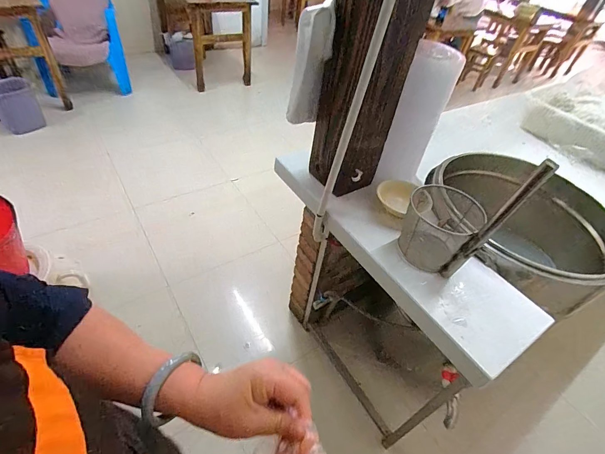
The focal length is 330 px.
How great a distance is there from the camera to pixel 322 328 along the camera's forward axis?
4.878 feet

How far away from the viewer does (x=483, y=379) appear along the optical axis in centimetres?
64.0

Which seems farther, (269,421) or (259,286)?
(259,286)

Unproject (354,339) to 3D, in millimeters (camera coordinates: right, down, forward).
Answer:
(226, 490, 1443)

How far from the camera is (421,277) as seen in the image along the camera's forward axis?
0.781 metres

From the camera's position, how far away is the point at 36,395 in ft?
0.693

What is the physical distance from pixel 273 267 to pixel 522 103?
1.420 meters

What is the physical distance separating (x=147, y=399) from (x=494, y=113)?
5.416 feet

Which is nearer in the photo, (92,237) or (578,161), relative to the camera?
(578,161)

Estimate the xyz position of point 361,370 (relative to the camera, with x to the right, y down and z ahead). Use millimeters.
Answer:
(253, 614, 1410)

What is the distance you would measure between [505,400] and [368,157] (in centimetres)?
129.3

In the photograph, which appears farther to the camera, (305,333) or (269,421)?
(305,333)

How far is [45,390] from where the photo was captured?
0.726ft

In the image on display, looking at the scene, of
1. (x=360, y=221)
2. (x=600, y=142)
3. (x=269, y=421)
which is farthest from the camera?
(x=600, y=142)

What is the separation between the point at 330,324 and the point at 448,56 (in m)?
1.109

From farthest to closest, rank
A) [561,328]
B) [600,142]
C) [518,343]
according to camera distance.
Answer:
[561,328]
[600,142]
[518,343]

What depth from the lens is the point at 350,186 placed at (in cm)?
95.6

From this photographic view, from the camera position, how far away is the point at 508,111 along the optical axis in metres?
1.430

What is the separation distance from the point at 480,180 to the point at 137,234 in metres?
1.545

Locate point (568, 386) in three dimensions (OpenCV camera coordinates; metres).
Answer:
(1.181, 0.706, 1.465)

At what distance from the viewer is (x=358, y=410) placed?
4.457 ft

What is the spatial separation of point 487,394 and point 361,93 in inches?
56.68

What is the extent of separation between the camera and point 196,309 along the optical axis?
71.30 inches
